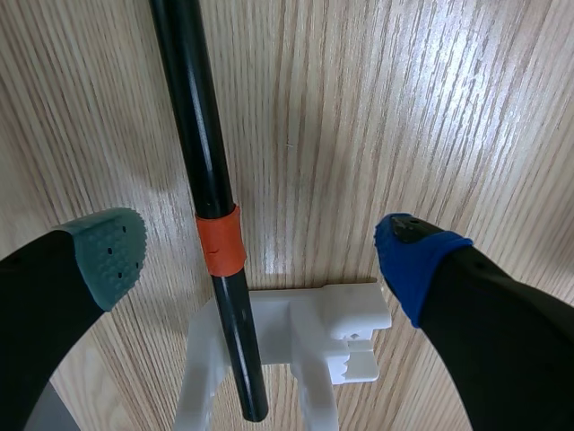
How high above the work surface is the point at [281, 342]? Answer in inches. 0.8
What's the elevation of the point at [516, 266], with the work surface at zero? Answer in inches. 0.0
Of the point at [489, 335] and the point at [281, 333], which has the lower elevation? point at [281, 333]
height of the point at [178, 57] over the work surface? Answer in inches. 0.9
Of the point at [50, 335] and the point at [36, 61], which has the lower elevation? point at [36, 61]
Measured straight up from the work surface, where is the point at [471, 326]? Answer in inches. 2.5
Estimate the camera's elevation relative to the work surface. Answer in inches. 4.4
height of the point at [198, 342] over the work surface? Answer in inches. 0.9
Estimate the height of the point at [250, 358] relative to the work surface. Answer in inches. 1.3
